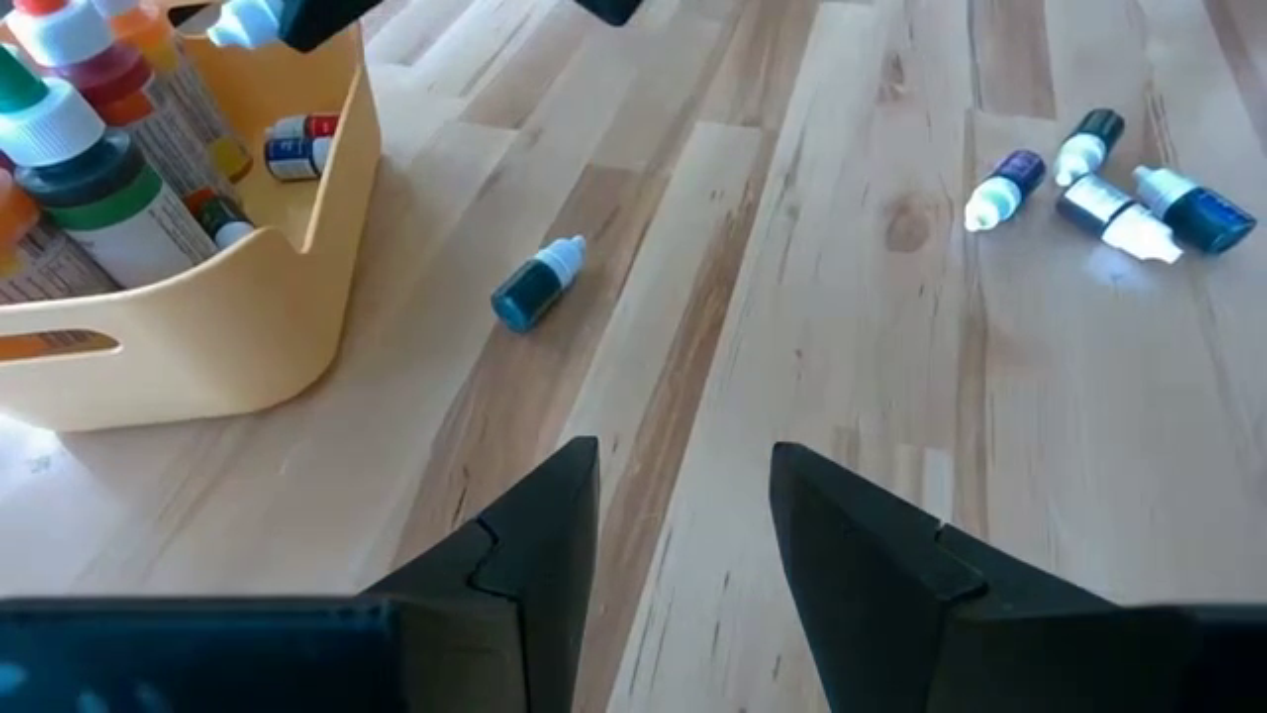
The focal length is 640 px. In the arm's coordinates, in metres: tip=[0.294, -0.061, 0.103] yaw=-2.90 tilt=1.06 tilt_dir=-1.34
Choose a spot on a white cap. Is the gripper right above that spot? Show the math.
White cap: pixel (54, 129)
Going straight down, the gripper lands at: (671, 659)
Gap right in the image ≈ -0.188 m
Gap up in the image ≈ 0.125 m
Image right, in the arm's axes = (cos(yaw), sin(yaw)) = (cos(-2.90), sin(-2.90)) = (-0.971, -0.239)
Image up, in the arm's axes = (-sin(yaw), cos(yaw)) = (0.239, -0.971)
Move = gap right * image right + gap up * image up = -0.188 * (-0.971, -0.239) + 0.125 * (0.239, -0.971) = (0.212, -0.076) m
New position = tip + move = (0.294, -0.061) + (0.212, -0.076) = (0.506, -0.137) m
Distance to move = sqrt(0.212^2 + (-0.076)^2) = 0.225 m
Lined up (within 0.02 m)? 0.225 >= 0.02, so no
